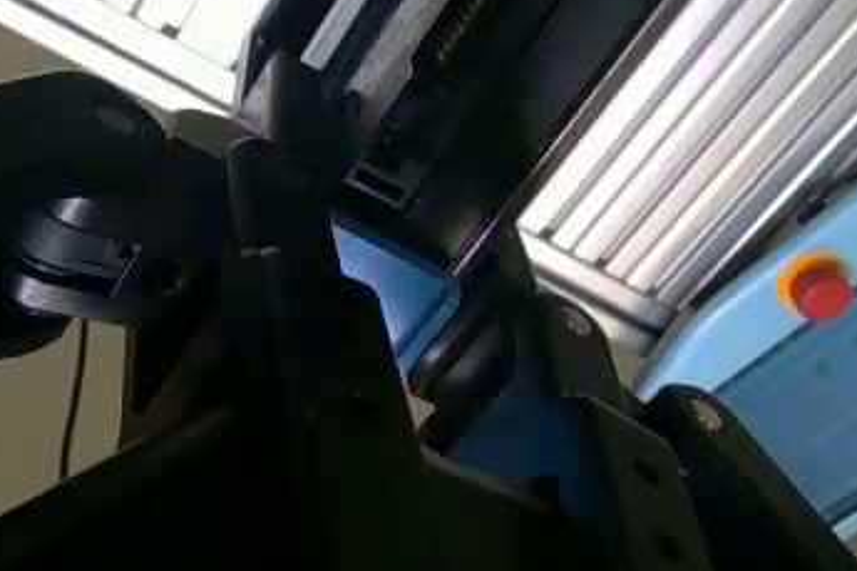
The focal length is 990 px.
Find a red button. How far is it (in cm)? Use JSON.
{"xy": [818, 291], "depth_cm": 51.5}
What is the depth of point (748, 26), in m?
0.503
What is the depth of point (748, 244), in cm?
57.0
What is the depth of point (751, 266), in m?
0.578
